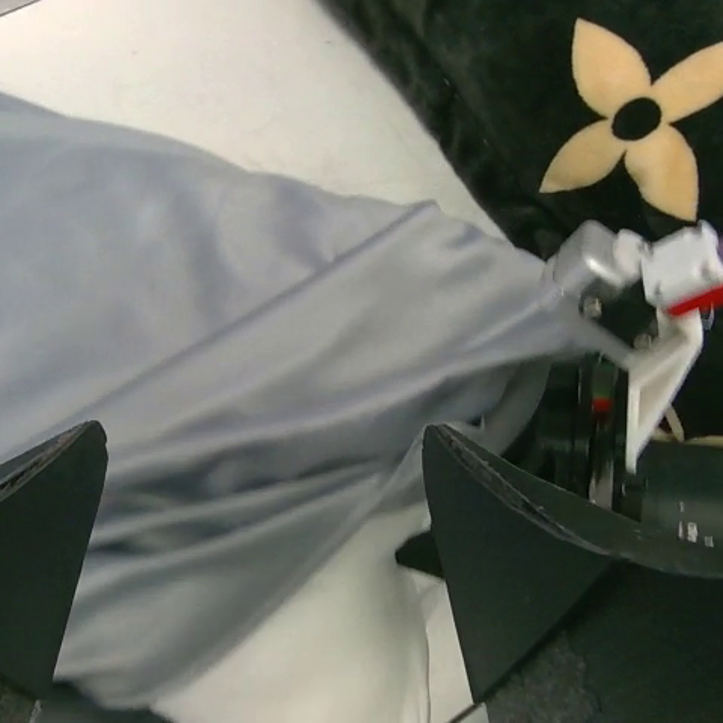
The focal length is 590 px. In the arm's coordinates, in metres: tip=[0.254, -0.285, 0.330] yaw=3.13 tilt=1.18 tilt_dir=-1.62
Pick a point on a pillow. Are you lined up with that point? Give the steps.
Pillow: at (618, 113)
Spot straight below the gripper: (245, 509)
Error right in the image ~ 0.249 m
Error up in the image ~ 0.264 m
Image right, in the arm's axes = (cos(yaw), sin(yaw)) = (cos(3.13), sin(3.13)) = (-1.000, 0.012)
Image up, in the arm's axes = (-sin(yaw), cos(yaw)) = (-0.012, -1.000)
Move = error right * image right + error up * image up = 0.249 * (-1.000, 0.012) + 0.264 * (-0.012, -1.000) = (-0.252, -0.261) m
Target = tip + move = (0.254, -0.285) + (-0.252, -0.261) = (0.002, -0.546) m
Length of the move = sqrt((-0.252)**2 + (-0.261)**2) = 0.363 m
Lined up (within 0.02 m)? 0.363 >= 0.02, so no
